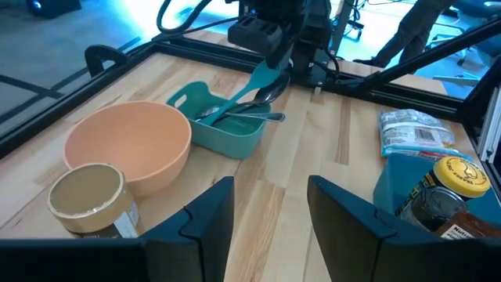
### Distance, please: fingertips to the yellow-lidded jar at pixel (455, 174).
25.5 centimeters

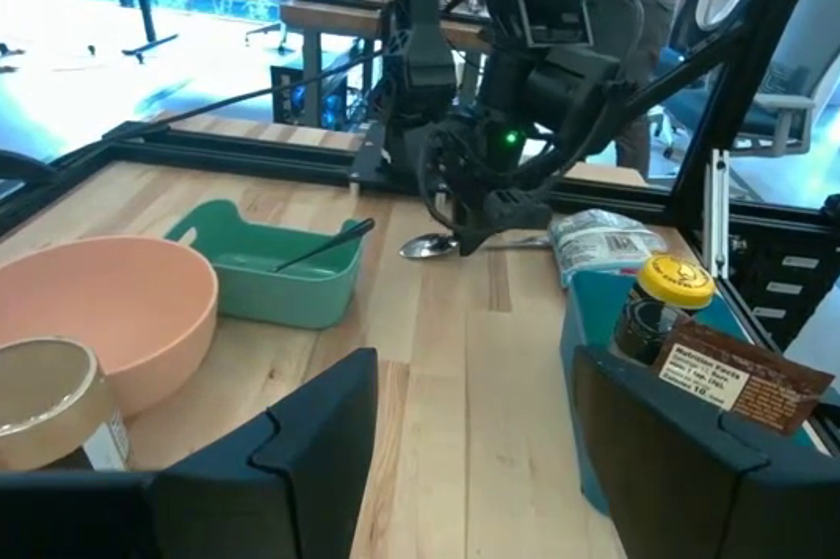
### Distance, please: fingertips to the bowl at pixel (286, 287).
30.4 centimeters

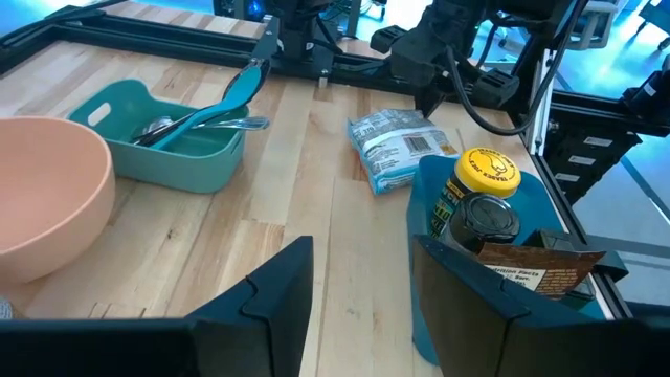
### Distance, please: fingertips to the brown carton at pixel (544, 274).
16.3 centimeters

